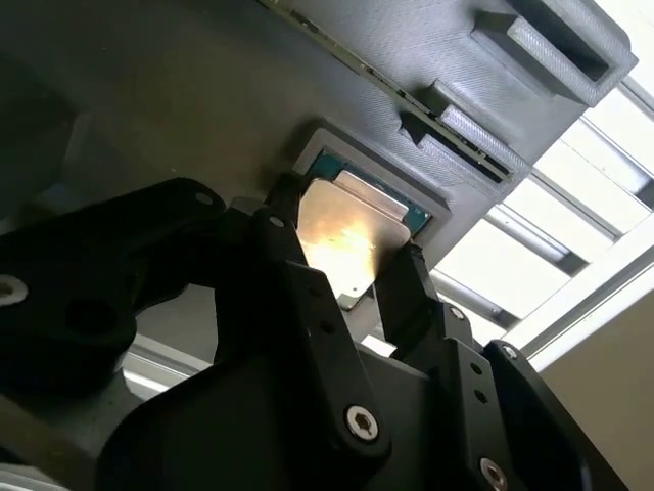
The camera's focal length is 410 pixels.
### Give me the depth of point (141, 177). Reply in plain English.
Seen from the camera, point (141, 177) lies at a depth of 0.149 metres.

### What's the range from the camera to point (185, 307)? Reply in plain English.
Along the camera's viewing axis, point (185, 307) is 0.182 metres out.

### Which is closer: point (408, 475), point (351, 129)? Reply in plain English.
Between point (408, 475) and point (351, 129), the one closer to the camera is point (408, 475).

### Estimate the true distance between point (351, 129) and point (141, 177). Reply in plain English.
Measured in 3D, the distance from point (351, 129) to point (141, 177) is 0.079 metres.

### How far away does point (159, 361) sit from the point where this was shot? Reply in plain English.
Point (159, 361) is at a depth of 0.211 metres.

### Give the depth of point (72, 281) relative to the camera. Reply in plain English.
Point (72, 281) sits 0.067 metres from the camera.

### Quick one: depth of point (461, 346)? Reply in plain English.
Measured from the camera, point (461, 346) is 0.098 metres away.

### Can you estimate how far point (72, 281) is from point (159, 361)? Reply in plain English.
As the crow flies, point (159, 361) to point (72, 281) is 0.161 metres.

